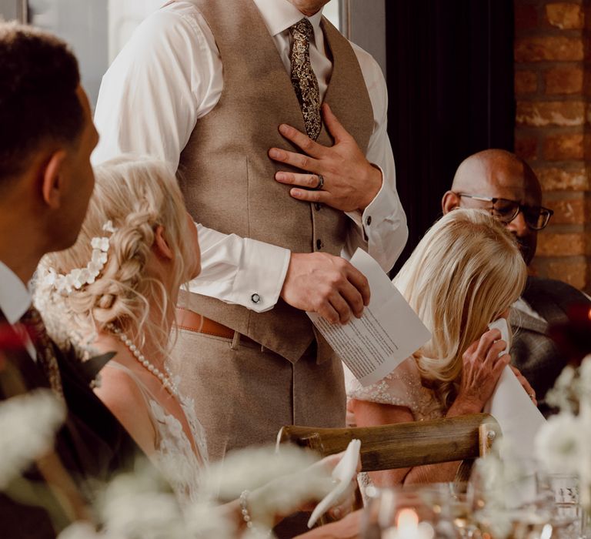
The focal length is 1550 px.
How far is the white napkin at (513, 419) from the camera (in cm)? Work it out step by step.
Opposite edges: (502, 318), (531, 499)
Actual span ≈ 32.2 cm
Apparent span = sqrt((531 - 502)^2 + (499 - 318)^2) = 183 px
Distance from the camera = focal length * actual span / apparent span = 1550 * 32.2 / 183 = 272.7 cm
